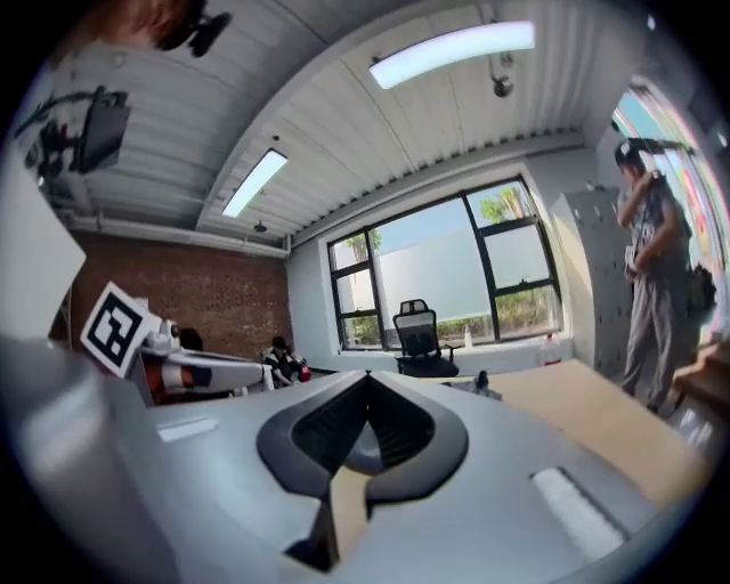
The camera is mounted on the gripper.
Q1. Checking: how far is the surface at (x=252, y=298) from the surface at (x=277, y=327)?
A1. 2.5ft

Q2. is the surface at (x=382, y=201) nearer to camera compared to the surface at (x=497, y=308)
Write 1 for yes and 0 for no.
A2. 0

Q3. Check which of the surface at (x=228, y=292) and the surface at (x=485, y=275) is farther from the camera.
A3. The surface at (x=228, y=292)

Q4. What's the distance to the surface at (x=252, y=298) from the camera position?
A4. 9.2ft

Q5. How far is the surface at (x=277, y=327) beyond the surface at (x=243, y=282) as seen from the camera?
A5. 1.4ft

